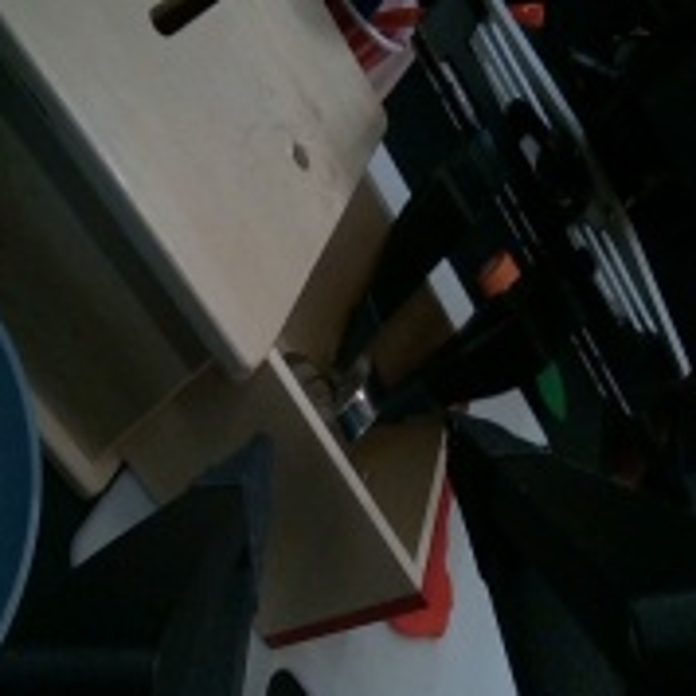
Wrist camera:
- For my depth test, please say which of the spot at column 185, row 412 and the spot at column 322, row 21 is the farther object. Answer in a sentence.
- The spot at column 322, row 21 is further away.
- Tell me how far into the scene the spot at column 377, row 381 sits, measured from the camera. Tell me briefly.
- 266 millimeters.
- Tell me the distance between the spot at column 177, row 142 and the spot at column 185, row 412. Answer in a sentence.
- That's roughly 75 millimeters.
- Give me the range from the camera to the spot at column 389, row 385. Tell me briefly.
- 273 millimeters from the camera.
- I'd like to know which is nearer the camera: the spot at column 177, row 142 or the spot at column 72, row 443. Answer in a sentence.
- Pretty sure it's the spot at column 177, row 142.
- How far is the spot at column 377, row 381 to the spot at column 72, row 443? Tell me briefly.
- Around 123 millimeters, point to point.
